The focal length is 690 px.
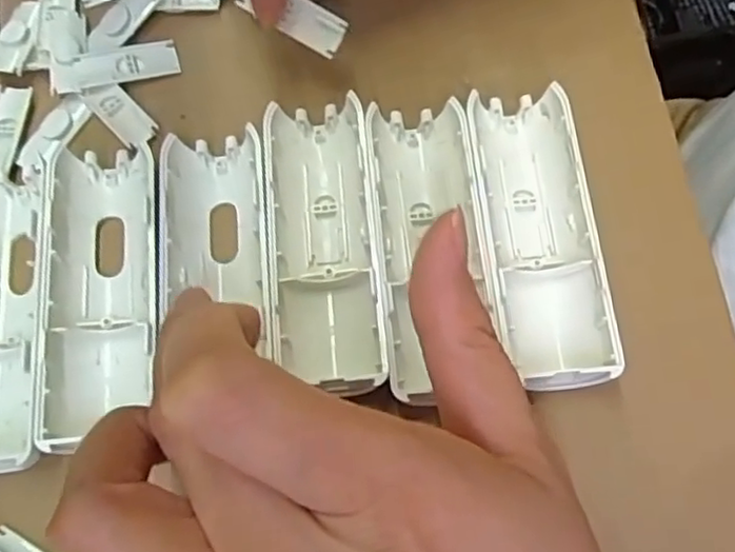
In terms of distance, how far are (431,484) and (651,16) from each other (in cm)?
60.8

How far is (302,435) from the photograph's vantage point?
120mm

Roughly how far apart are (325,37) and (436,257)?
0.346 feet

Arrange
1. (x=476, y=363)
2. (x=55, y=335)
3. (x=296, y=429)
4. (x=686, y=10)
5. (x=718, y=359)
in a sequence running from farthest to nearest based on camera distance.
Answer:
(x=686, y=10) > (x=718, y=359) > (x=55, y=335) > (x=476, y=363) > (x=296, y=429)

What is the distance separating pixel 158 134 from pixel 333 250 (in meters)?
0.075

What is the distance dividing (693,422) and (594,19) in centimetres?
15.7

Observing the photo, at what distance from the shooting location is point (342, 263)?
218 mm

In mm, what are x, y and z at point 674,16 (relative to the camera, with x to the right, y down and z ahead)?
(271, -229, 610)

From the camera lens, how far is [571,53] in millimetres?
264

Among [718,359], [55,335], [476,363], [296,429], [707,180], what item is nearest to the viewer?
[296,429]

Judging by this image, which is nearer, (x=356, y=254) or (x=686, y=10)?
(x=356, y=254)

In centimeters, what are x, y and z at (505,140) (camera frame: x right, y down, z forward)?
(4.7, -4.6, 23.2)

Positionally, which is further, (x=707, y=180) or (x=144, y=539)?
(x=707, y=180)

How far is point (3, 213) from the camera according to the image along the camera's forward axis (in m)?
0.225

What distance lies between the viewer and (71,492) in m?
0.125

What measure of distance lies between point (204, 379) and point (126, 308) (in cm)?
11.0

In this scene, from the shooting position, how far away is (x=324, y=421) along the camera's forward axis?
121mm

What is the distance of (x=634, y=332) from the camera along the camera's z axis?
267mm

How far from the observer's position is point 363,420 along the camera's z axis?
12.6cm

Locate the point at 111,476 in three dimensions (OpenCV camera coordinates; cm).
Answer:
(-4.9, 3.8, 13.0)

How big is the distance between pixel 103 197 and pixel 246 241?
5.2 centimetres

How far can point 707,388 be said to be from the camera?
10.41 inches
